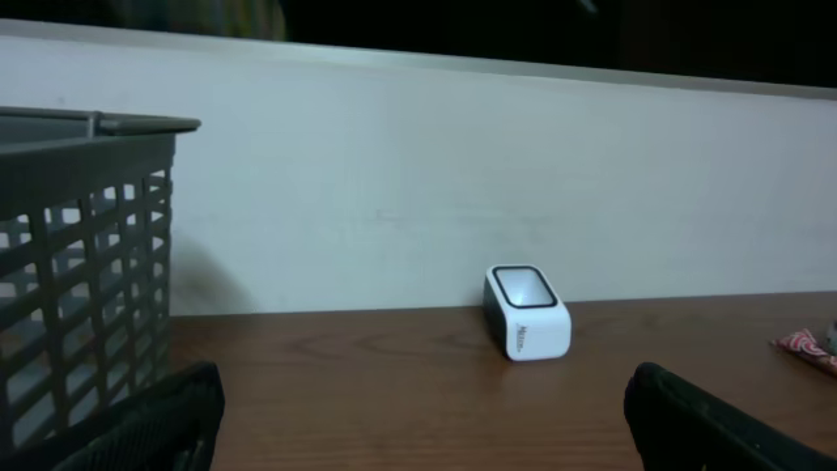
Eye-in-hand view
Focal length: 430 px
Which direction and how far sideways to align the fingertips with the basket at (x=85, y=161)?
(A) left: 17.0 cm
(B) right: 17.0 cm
A
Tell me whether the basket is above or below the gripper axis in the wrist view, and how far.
up: 1.2 cm
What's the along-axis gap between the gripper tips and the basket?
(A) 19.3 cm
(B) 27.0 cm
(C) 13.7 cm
C
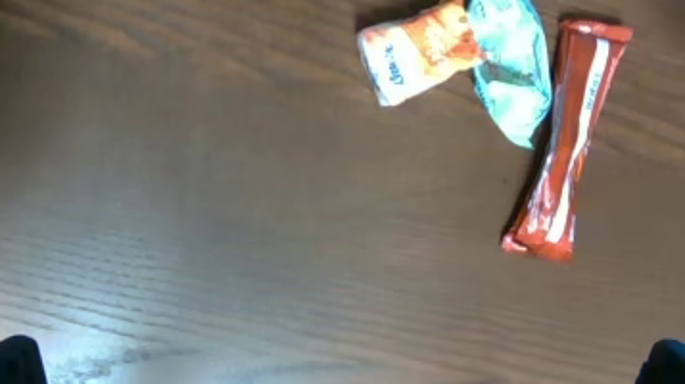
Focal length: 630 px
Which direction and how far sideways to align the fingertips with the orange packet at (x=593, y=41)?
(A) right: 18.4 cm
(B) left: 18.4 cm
A
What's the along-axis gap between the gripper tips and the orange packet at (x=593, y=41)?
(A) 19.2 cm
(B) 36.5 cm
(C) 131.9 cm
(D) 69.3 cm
B
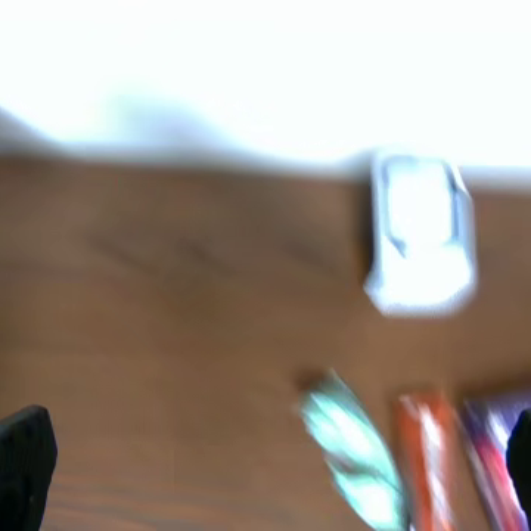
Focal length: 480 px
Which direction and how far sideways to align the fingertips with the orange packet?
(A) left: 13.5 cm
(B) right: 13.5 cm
B
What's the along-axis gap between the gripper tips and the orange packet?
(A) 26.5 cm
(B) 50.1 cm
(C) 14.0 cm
A
